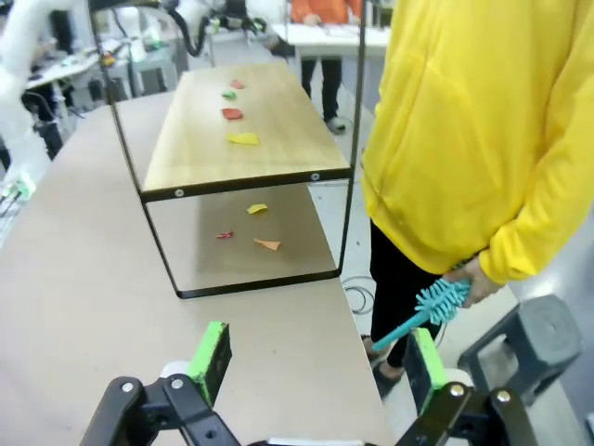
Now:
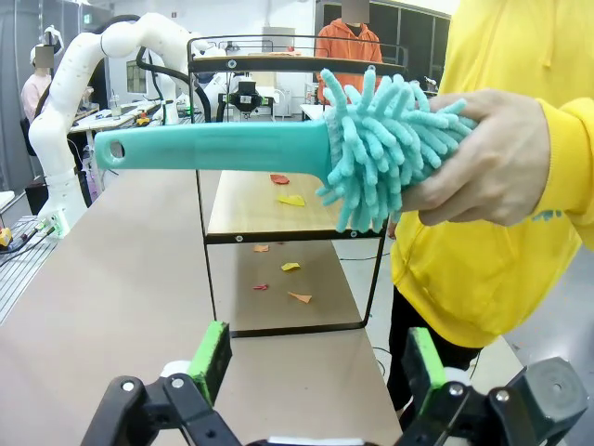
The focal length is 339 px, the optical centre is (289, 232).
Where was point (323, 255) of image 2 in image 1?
[293, 193]
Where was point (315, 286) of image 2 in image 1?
[284, 230]
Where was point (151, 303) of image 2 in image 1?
[113, 267]
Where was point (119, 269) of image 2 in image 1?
[80, 233]
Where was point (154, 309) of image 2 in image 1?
[116, 274]
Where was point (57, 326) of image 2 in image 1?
[25, 307]
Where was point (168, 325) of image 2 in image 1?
[131, 291]
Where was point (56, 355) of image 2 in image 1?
[27, 339]
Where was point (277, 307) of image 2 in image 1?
[243, 257]
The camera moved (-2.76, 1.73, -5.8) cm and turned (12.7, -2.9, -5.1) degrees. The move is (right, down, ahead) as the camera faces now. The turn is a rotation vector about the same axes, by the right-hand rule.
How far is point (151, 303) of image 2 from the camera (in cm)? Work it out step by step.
In image 1: (113, 267)
Lens distortion: too large to triangulate
Depth by eye ≈ 52.5 cm
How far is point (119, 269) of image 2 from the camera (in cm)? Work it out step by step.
In image 1: (80, 233)
Lens distortion: too large to triangulate
Depth by eye ≈ 62.8 cm
